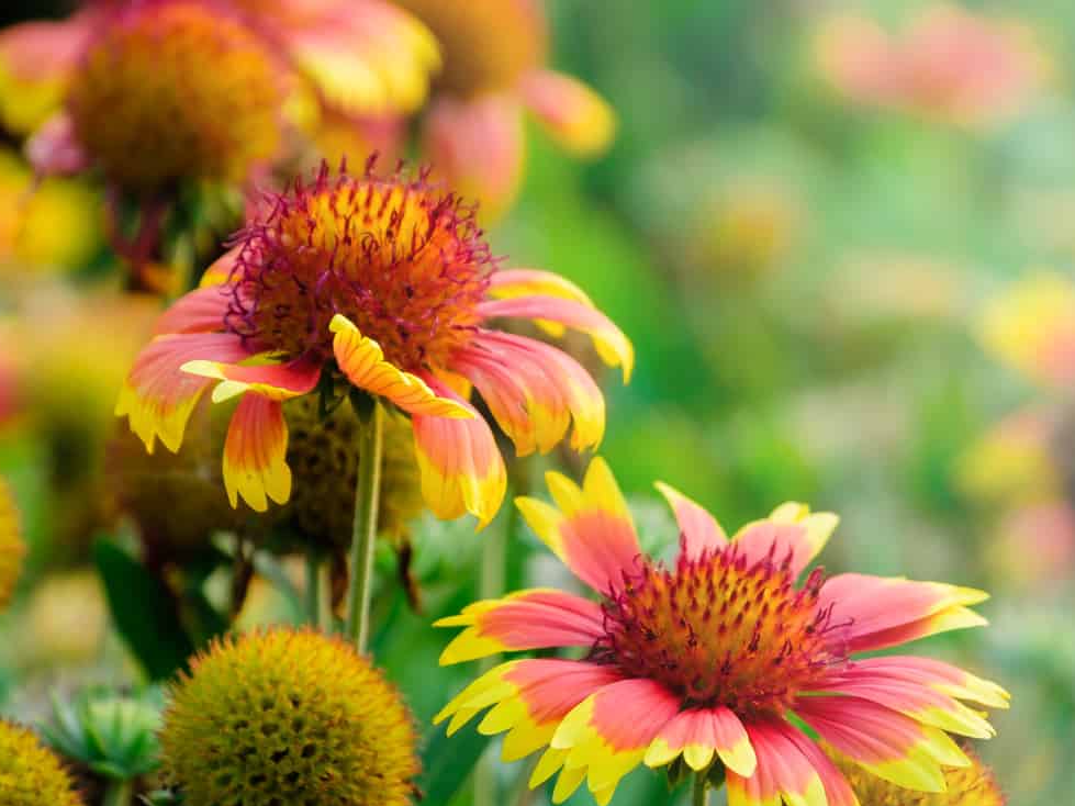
What's the biggest dimension of the bristly disc floret at pixel <360, 266>, in centimeters? Leave out the unit.
3.0

So how far away from us is the bristly disc floret at pixel <360, 266> in this picture, in centimeters? Leave out the unit.
30.2

how wide would u say the flower stem at pixel <364, 532> is
Give it in centimeters. Leave out the unit.
0.2

Estimate, in the real 3D scene, the distance from the yellow-green seed pod at pixel <290, 750> to the daisy-like flower at pixel <720, 663>. Give it in centimeters. Leave out the unit.
4.9

